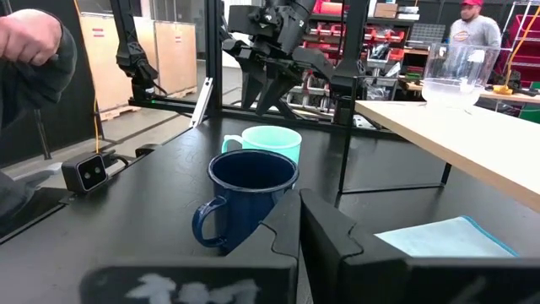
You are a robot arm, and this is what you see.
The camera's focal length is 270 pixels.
Operator: if the hand moves 70 centimeters straight ahead, does it still fall short of the turquoise mug at (278, 139)
Yes or no?
Robot: No
Operator: Must the end effector translate rightward to align with the handle at (214, 241)? Yes or no?
Robot: No
Operator: Give me the depth of the handle at (214, 241).
Robot: 29.2 centimeters
